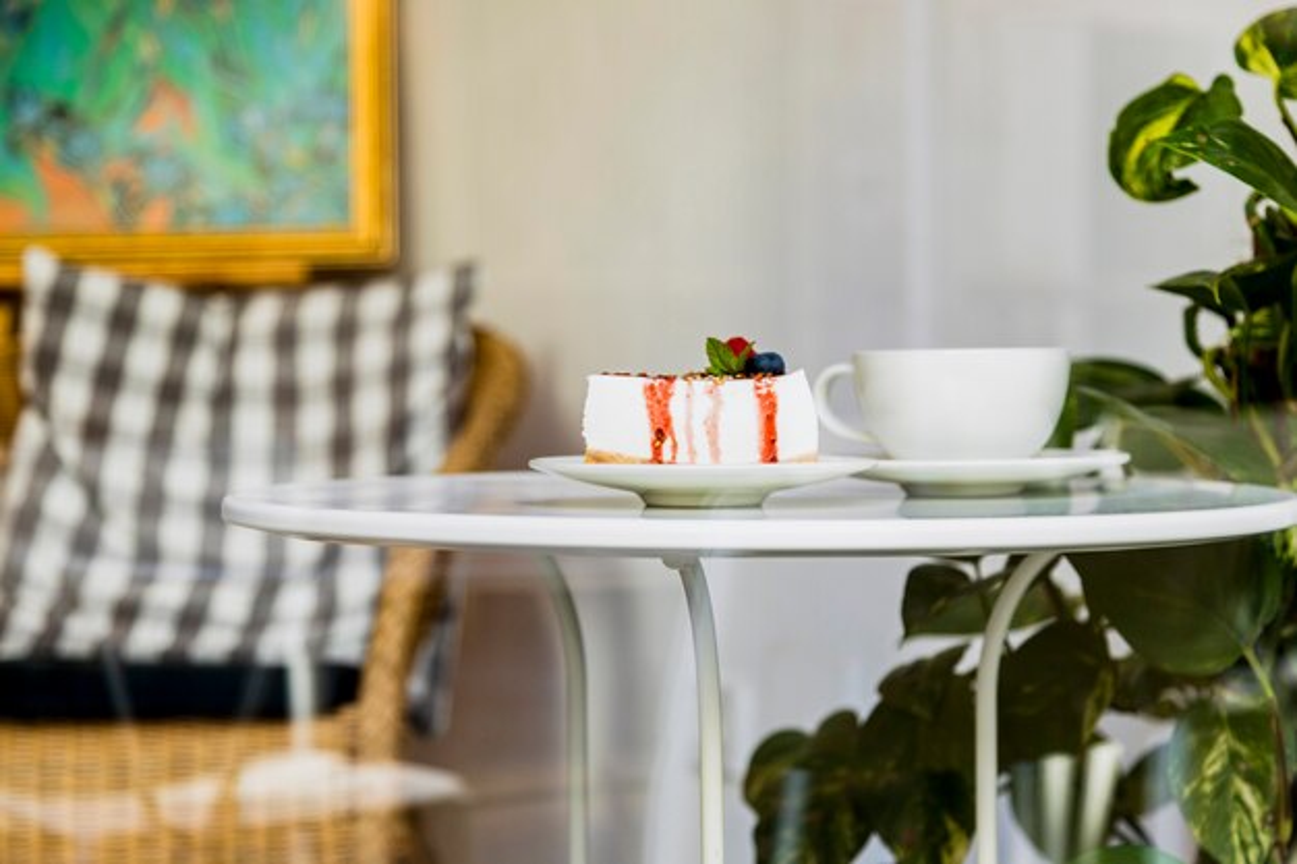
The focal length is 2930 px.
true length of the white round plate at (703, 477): 0.15 meters
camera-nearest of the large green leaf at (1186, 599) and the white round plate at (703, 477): the white round plate
